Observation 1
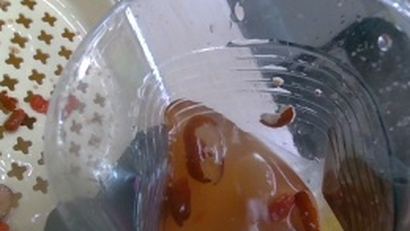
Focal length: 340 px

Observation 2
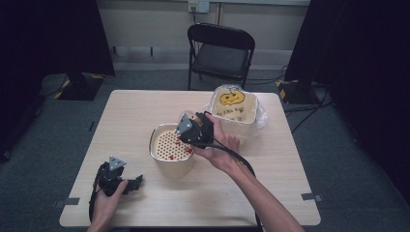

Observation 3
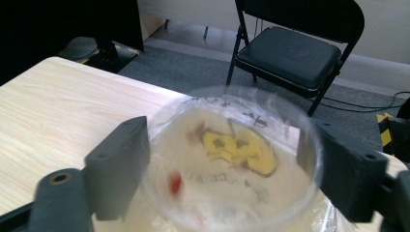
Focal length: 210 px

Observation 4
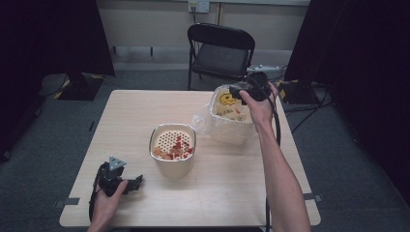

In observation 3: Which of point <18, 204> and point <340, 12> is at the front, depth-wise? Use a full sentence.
From the camera's viewpoint, the closer of point <18, 204> and point <340, 12> is point <18, 204>.
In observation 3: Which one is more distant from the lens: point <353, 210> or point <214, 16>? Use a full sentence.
In terms of distance to the camera, between point <353, 210> and point <214, 16> the larger belongs to point <214, 16>.
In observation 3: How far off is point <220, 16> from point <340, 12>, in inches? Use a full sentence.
Point <340, 12> and point <220, 16> sit about 39.5 inches from each other.
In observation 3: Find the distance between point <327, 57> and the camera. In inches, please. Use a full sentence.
The distance between the lens and point <327, 57> is 38.0 inches.
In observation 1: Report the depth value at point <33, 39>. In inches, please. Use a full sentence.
Point <33, 39> appears at a camera distance of 6.6 inches.
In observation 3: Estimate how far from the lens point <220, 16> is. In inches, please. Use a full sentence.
The estimated depth of point <220, 16> from the camera is 61.6 inches.
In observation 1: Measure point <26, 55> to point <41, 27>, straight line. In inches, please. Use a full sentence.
The 3D distance between point <26, 55> and point <41, 27> comes to 0.7 inches.
